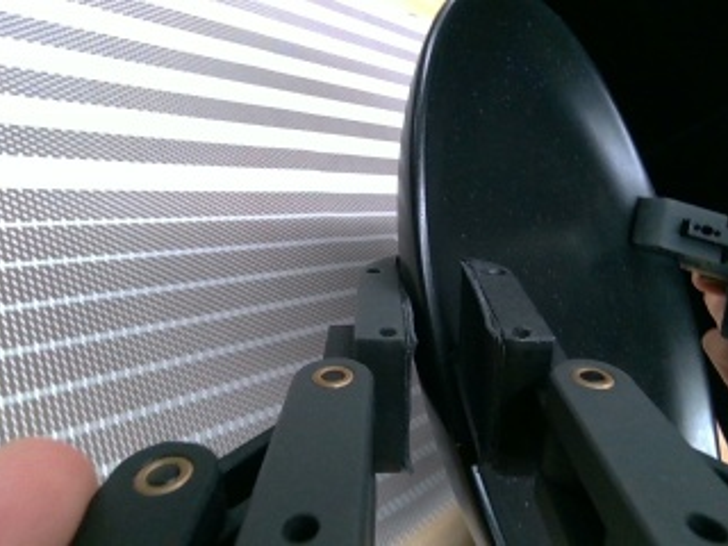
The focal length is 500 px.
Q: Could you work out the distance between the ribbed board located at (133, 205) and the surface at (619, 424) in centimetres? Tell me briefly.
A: Approximately 17.0 centimetres.
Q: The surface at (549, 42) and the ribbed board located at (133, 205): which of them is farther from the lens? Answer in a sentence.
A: I'd go with the surface at (549, 42).
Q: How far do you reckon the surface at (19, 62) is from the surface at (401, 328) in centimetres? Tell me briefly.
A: Estimated: 17.2 centimetres.
